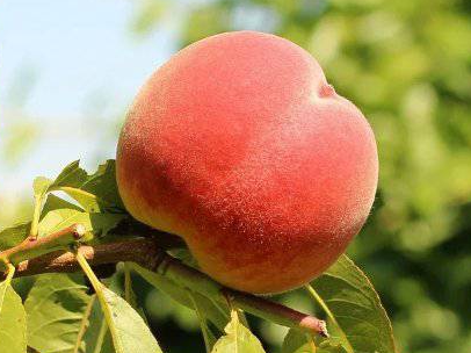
will need to grip the peach located at (248, 161), how wide is it
(in centimeters)
Answer:
7.1 cm
